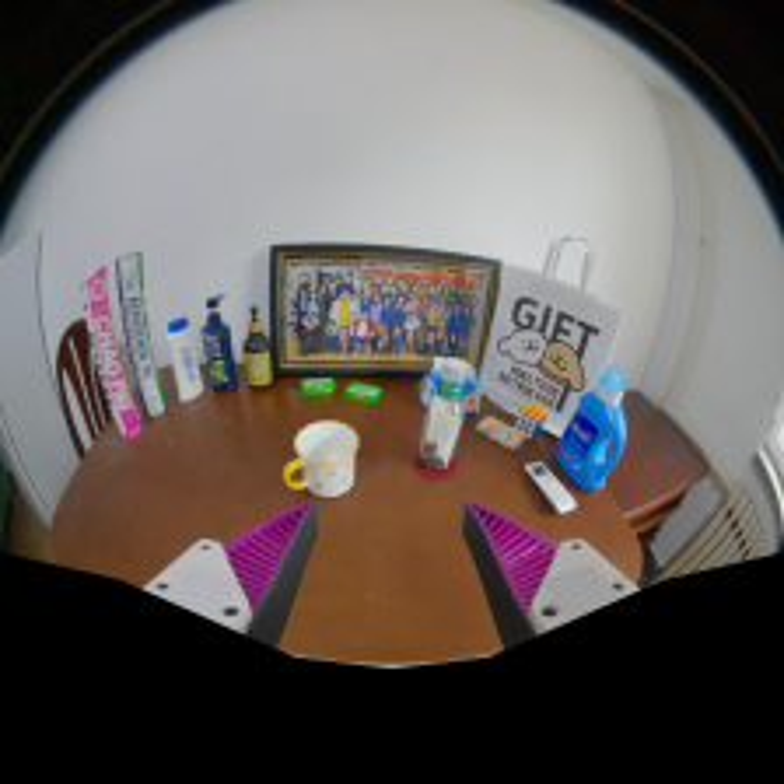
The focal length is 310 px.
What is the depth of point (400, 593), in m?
0.336
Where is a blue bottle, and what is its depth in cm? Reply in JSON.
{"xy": [593, 446], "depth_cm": 48.4}
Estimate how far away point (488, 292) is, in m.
0.779
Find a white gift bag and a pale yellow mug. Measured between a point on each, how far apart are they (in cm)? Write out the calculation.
White gift bag: at (551, 341), depth ≈ 60.5 cm
Pale yellow mug: at (327, 449), depth ≈ 48.4 cm
Gap across the image ≈ 49.9 cm
Depth gap = 60.5 - 48.4 = 12.1 cm
Distance = √(gap across the image² + depth gap²) = √(49.9² + 12.1²) = 51.3 cm
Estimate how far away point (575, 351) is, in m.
0.567
